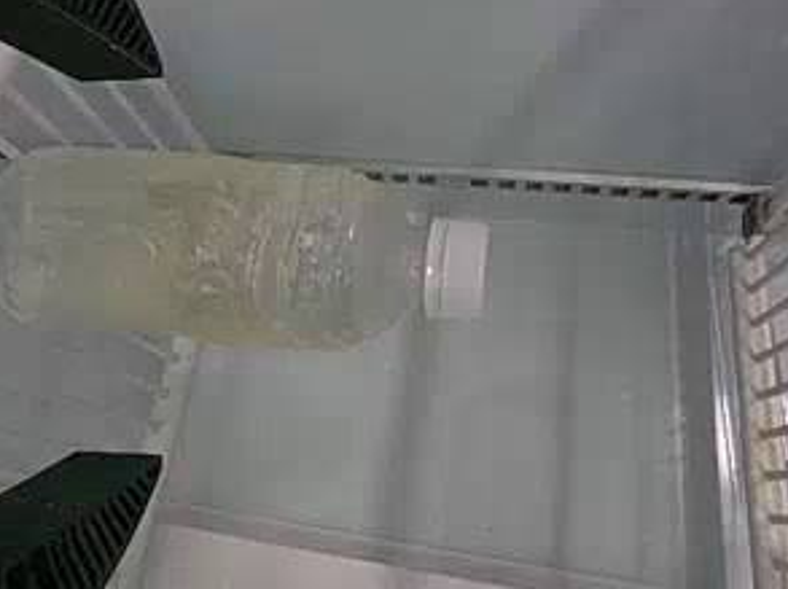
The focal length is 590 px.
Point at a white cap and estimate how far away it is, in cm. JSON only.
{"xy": [458, 238], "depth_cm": 16.9}
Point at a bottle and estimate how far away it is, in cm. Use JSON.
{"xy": [232, 251], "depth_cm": 16.4}
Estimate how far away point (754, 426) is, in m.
0.25
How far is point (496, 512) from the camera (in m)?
0.28
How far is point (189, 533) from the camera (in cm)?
28.0
